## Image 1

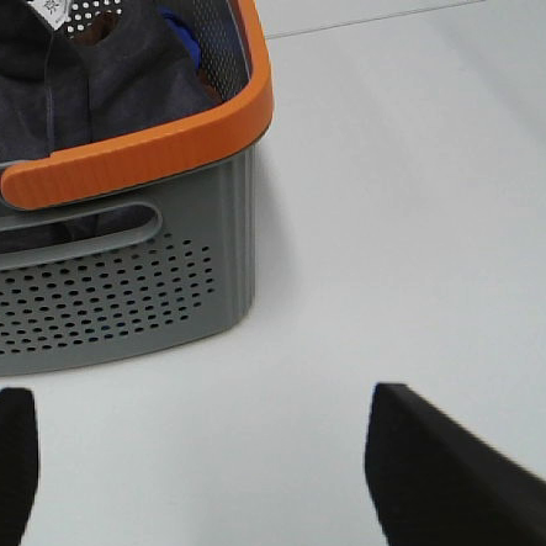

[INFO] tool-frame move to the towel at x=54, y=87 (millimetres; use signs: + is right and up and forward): [-112, 34, 416]
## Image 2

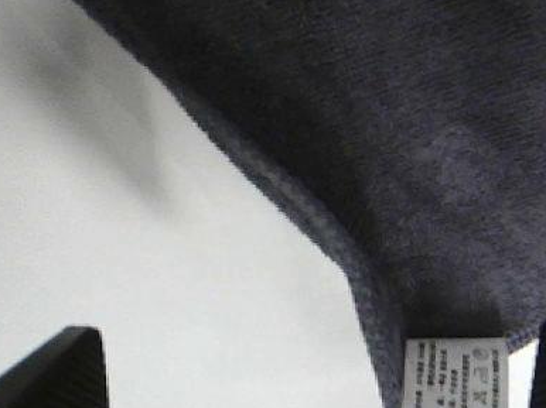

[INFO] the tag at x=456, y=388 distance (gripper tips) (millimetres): 66
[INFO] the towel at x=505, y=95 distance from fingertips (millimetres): 74
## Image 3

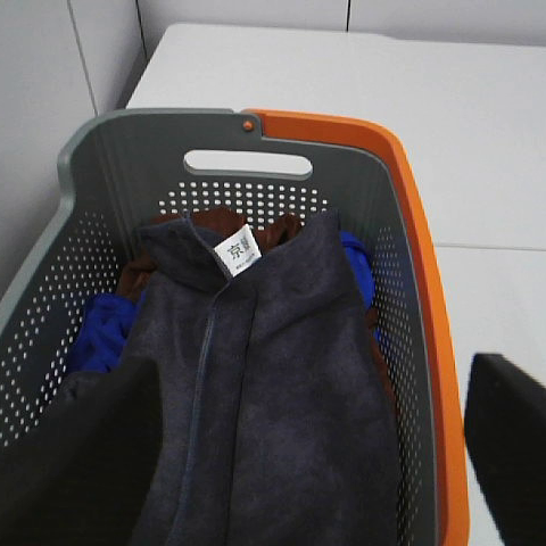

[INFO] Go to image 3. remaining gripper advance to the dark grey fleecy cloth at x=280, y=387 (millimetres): 257
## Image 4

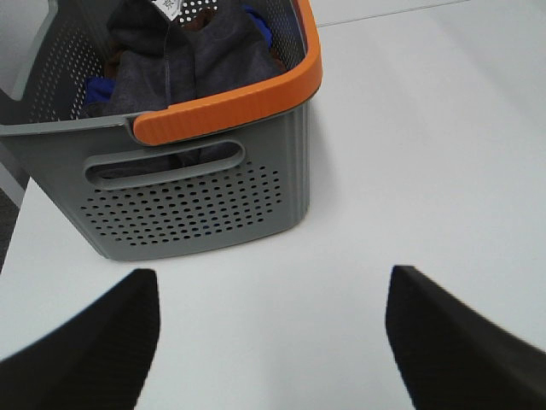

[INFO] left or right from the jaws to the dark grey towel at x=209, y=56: left
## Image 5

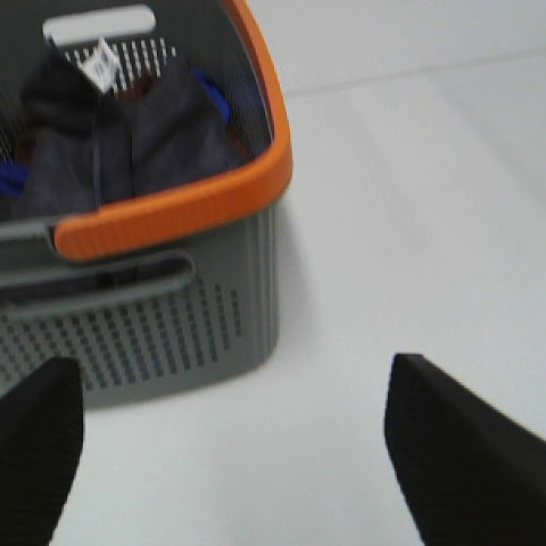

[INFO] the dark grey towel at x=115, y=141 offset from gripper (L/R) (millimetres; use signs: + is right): -102
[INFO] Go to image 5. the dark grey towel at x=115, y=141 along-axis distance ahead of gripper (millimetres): 419
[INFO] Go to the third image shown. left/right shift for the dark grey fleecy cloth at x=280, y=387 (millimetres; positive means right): -20
